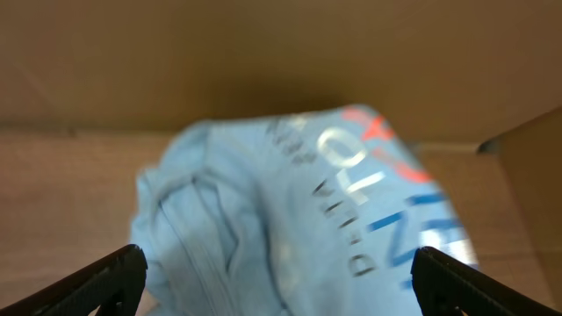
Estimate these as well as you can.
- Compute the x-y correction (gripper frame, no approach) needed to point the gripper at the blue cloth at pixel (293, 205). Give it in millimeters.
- right 10 millimeters / down 42 millimeters
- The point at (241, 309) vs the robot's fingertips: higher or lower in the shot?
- lower
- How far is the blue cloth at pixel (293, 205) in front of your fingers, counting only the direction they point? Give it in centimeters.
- approximately 9.4 centimeters
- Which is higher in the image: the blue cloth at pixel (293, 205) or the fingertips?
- the blue cloth at pixel (293, 205)
